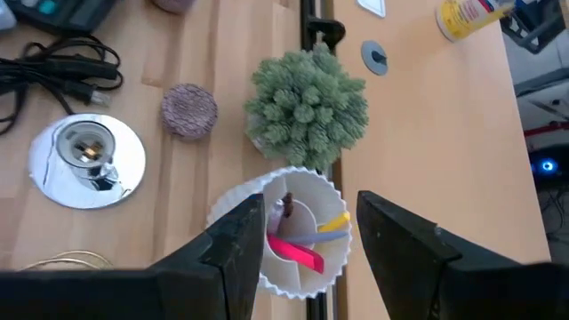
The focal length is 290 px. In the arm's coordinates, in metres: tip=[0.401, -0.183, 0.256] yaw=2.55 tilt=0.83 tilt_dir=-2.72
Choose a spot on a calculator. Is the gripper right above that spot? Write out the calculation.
Calculator: pixel (62, 17)
Spot straight below the gripper: (177, 238)
Gap right in the picture ≈ -0.141 m
Gap up in the picture ≈ 0.208 m
Picture right, in the arm's axes = (cos(yaw), sin(yaw)) = (cos(2.55), sin(2.55)) = (-0.830, 0.558)
Picture up, in the arm's axes = (-sin(yaw), cos(yaw)) = (-0.558, -0.830)
Move = gap right * picture right + gap up * picture up = -0.141 * (-0.830, 0.558) + 0.208 * (-0.558, -0.830) = (0.001, -0.251) m
Goal = tip + move = (0.401, -0.183) + (0.001, -0.251) = (0.402, -0.434) m
Distance to move = sqrt(0.001^2 + (-0.251)^2) = 0.251 m
Lined up (within 0.02 m)? 0.251 >= 0.02, so no
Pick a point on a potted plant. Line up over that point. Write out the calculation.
Potted plant: pixel (307, 109)
Spot straight below the gripper: (177, 238)
Gap right in the picture ≈ 0.086 m
Gap up in the picture ≈ 0.122 m
Picture right, in the arm's axes = (cos(yaw), sin(yaw)) = (cos(2.55), sin(2.55)) = (-0.830, 0.558)
Picture up, in the arm's axes = (-sin(yaw), cos(yaw)) = (-0.558, -0.830)
Move = gap right * picture right + gap up * picture up = 0.086 * (-0.830, 0.558) + 0.122 * (-0.558, -0.830) = (-0.139, -0.053) m
Goal = tip + move = (0.401, -0.183) + (-0.139, -0.053) = (0.262, -0.236) m
Distance to move = sqrt((-0.139)^2 + (-0.053)^2) = 0.149 m
Lined up before moving (within 0.02 m)? 0.149 >= 0.02, so no
